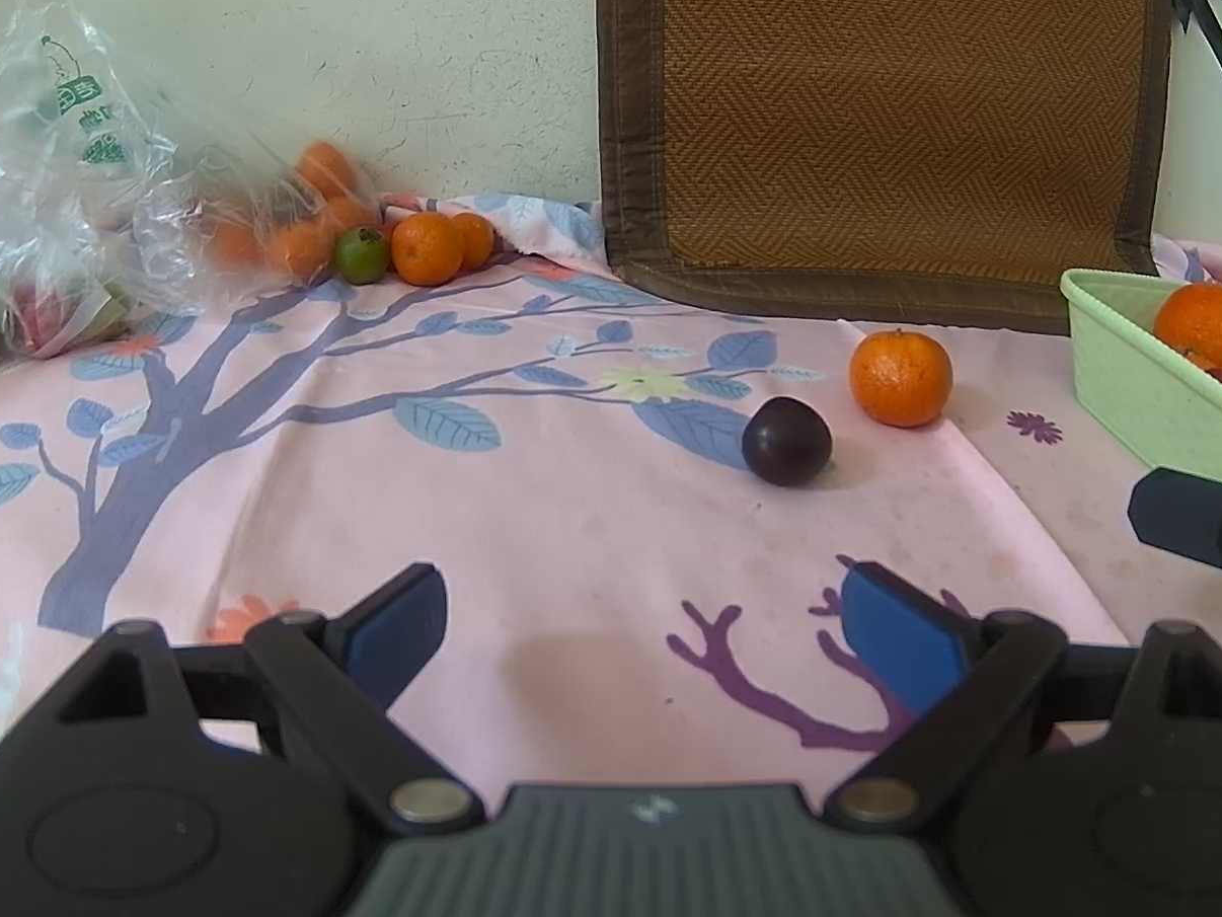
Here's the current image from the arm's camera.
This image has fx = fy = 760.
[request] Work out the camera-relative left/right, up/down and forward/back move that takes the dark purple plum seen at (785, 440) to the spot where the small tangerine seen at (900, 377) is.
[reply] 0.049m right / 0.020m up / 0.035m forward
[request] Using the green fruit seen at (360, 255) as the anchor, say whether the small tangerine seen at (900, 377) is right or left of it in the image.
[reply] Right
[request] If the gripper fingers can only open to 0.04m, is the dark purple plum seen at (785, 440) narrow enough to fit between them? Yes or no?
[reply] Yes
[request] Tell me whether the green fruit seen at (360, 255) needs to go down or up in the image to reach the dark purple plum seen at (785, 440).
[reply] Down
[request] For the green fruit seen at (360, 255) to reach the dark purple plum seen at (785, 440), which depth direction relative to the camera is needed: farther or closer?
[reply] Closer
